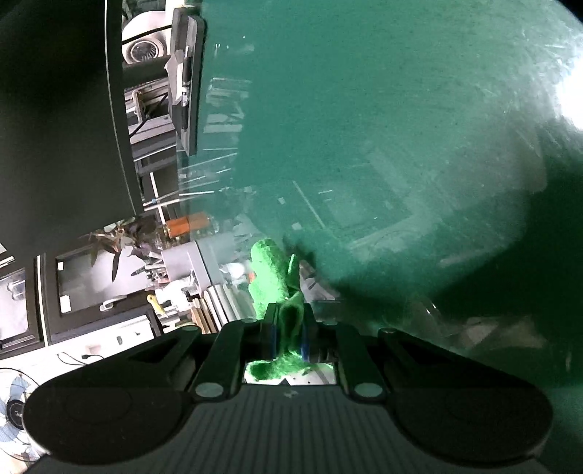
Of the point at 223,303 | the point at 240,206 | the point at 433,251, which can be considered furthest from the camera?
the point at 223,303

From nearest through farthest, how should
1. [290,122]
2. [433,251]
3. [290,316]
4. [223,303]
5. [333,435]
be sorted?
[333,435] → [433,251] → [290,316] → [290,122] → [223,303]

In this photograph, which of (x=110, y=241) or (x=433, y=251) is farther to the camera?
(x=110, y=241)

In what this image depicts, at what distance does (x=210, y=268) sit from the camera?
545 mm

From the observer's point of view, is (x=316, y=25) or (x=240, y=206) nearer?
(x=316, y=25)

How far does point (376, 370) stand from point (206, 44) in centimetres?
35.0

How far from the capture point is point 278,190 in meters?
0.197

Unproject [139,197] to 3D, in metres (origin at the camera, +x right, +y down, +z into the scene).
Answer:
(-0.287, -0.098, 0.462)

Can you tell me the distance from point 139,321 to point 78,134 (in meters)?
0.889

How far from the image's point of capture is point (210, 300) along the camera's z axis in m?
0.563

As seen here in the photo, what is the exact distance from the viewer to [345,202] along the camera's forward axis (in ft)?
0.448

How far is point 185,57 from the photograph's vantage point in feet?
0.859

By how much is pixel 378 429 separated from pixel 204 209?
17.24 inches

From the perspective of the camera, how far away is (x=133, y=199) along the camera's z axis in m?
0.457

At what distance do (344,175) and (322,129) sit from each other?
2.9 cm

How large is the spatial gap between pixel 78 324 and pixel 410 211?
1.361m

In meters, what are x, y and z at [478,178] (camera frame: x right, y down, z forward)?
(0.063, -0.023, 0.072)

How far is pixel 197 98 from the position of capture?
1.042 ft

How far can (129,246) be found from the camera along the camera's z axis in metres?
0.674

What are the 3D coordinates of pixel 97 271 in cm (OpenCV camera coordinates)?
(-100.8, 12.6, 117.3)

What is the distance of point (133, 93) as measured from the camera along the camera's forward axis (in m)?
1.379

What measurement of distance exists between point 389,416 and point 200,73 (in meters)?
0.379

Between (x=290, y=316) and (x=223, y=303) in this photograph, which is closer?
(x=290, y=316)
